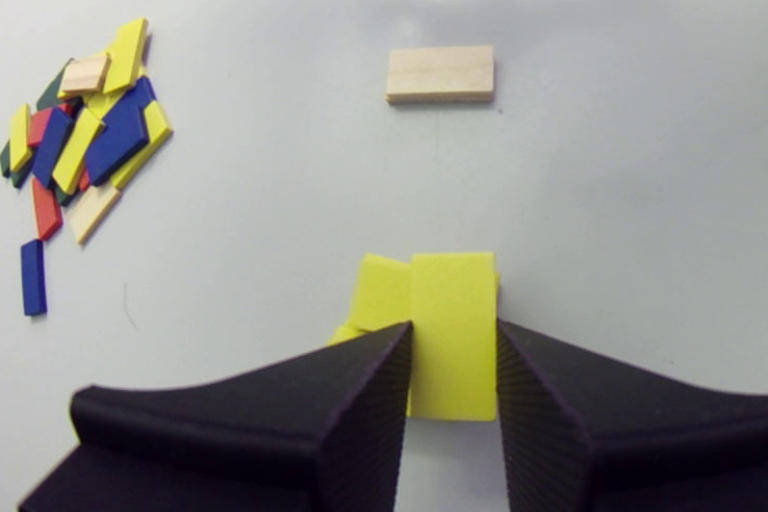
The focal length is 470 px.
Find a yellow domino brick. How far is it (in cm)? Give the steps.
Pixel: (454, 299)
Endpoints: (453, 254), (453, 419)
Apparent size = 419 - 254 = 165 px
True size ≈ 5.0 cm
Distance = focal length * true size / apparent size = 470 * 5.0 / 165 = 14.2 cm
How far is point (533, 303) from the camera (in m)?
0.156
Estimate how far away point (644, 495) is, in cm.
4.2
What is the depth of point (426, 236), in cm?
16.5
